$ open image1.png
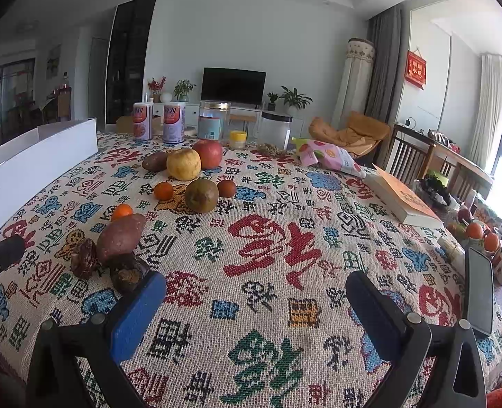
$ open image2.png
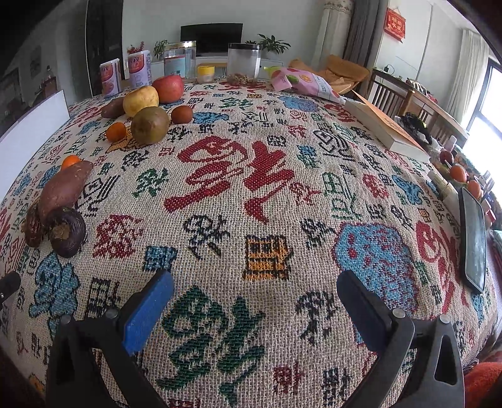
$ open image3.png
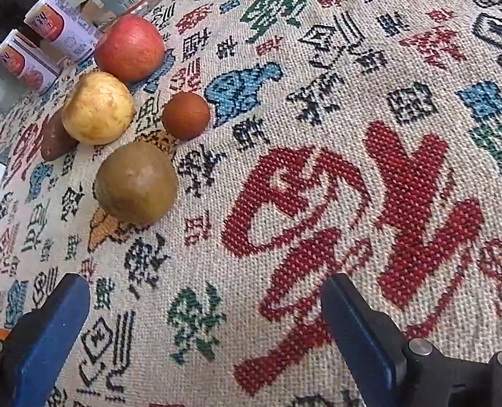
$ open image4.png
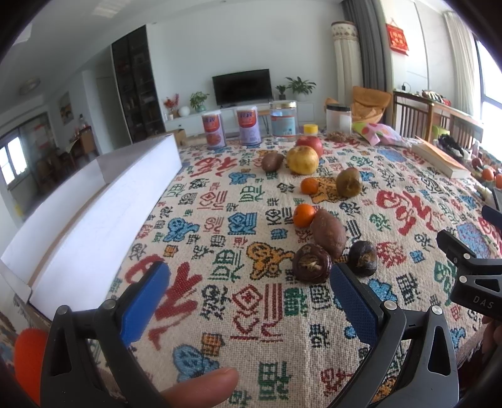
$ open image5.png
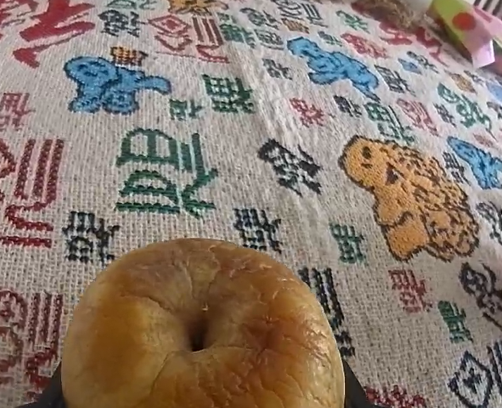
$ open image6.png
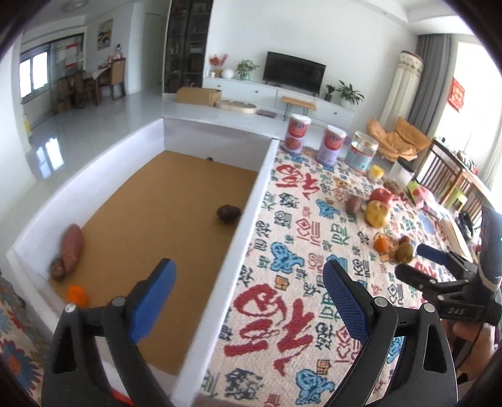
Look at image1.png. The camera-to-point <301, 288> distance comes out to 8 inches.
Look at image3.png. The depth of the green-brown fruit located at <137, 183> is 7 inches.
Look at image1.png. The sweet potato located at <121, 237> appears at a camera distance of 7 inches.
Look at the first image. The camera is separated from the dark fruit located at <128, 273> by 6 inches.
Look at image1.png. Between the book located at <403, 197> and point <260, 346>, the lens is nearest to point <260, 346>.
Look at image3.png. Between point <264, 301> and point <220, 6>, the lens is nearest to point <264, 301>.
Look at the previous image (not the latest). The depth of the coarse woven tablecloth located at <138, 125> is 8 inches.
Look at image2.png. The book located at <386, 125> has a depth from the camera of 11 inches.
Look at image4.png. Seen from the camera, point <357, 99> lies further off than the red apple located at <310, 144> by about 58 inches.
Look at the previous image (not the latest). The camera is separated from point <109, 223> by 6 inches.
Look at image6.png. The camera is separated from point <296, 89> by 94 inches.
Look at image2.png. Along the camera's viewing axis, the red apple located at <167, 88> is 10 inches out.
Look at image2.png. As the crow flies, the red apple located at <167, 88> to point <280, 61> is 103 inches.
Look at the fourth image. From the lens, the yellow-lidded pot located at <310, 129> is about 21 inches away.
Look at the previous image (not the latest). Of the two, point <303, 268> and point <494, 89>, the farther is point <494, 89>.
